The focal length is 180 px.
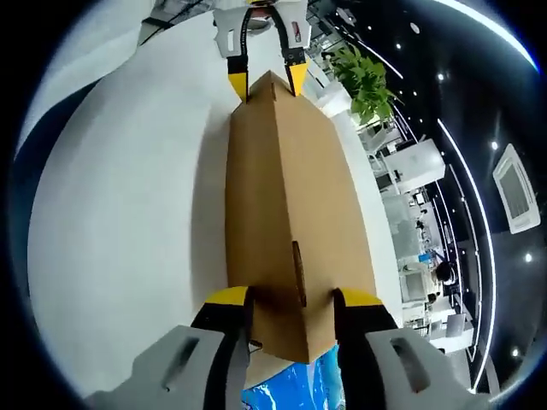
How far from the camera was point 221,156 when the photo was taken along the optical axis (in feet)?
0.681

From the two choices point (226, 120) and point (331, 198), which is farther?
point (226, 120)

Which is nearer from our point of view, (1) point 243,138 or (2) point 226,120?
(1) point 243,138

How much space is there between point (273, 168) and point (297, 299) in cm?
9.4

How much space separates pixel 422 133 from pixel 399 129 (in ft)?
2.854

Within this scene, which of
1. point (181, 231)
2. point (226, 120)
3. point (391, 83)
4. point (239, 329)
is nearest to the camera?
point (239, 329)

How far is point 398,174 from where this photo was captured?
14.817 feet

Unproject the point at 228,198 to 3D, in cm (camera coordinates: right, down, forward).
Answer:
(-5.9, -1.2, 18.4)

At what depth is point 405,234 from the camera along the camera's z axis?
1040 mm

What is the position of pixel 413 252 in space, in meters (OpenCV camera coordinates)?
(0.873, 0.291, 0.974)

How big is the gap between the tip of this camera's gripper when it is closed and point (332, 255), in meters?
0.032

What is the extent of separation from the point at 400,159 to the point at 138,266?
236.42 inches

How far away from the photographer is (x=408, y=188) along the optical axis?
4.539m

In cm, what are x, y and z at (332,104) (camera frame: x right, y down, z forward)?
(20.5, -45.3, 66.5)

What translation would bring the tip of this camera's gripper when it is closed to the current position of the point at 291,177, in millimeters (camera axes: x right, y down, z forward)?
(-6, -79, 3)

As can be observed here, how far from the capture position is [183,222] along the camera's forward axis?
0.149 metres

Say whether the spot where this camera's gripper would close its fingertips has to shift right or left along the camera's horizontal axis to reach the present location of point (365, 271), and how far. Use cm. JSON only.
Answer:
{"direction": "right", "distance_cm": 7.6}

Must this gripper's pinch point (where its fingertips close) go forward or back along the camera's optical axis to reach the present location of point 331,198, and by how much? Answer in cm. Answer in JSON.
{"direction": "forward", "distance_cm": 3.7}

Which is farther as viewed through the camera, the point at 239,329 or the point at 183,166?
the point at 183,166

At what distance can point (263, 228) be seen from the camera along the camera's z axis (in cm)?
13.0

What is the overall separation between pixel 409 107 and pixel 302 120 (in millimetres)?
6287

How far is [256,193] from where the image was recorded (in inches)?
5.70

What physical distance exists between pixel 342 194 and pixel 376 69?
2.211 feet

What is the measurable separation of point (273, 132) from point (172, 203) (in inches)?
4.46

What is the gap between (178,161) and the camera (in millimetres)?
161

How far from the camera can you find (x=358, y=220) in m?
0.200

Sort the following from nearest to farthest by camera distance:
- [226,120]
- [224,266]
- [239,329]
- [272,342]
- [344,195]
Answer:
[239,329] < [272,342] < [224,266] < [344,195] < [226,120]
